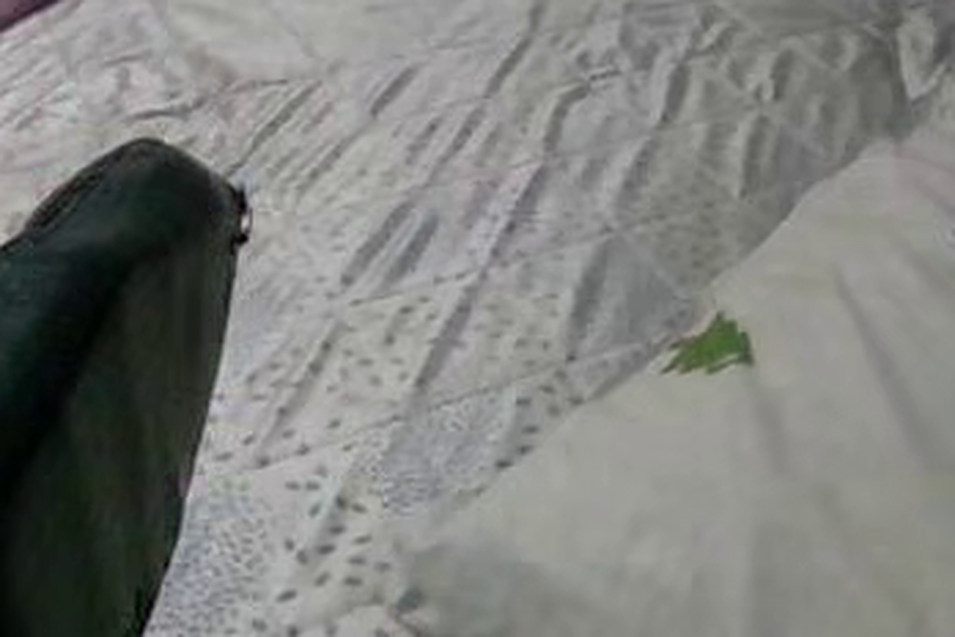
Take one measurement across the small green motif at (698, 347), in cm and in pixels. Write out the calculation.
Physical size ~ 3.5 cm
Edge pixels: (672, 354), (747, 336)
Size in the image = sqrt((747 - 672)**2 + (354 - 336)**2) = 77 px
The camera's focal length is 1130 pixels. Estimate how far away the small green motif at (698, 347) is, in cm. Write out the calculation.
Depth = focal length * physical size / size in the image = 1130 * 3.5 / 77 = 51.4 cm
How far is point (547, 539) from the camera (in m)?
0.452
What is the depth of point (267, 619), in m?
0.530
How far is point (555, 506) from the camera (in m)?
0.461
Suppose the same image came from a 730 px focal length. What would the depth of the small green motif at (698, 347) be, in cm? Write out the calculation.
Depth = focal length * physical size / size in the image = 730 * 3.5 / 77 = 33.2 cm
